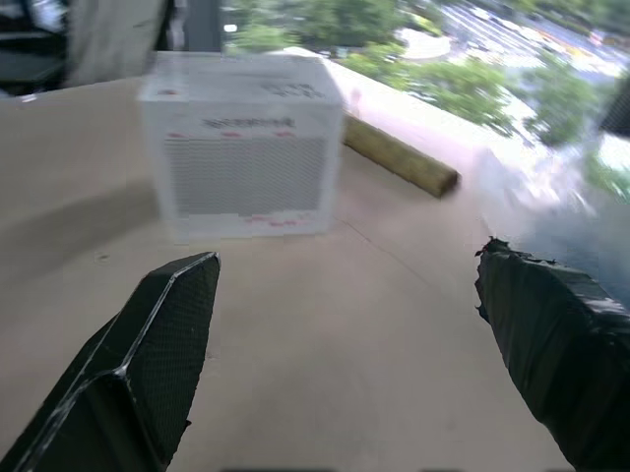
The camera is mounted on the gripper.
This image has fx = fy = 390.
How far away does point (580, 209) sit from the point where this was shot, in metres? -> Looks like 0.371 metres.
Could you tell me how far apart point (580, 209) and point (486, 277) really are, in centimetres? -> Roughly 35.1 centimetres.
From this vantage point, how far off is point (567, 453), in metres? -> Around 0.069 metres.
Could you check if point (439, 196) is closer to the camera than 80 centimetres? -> Yep
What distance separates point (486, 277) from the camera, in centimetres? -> That's 9.8 centimetres.
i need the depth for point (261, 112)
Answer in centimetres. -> It's roughly 35.0 centimetres from the lens.
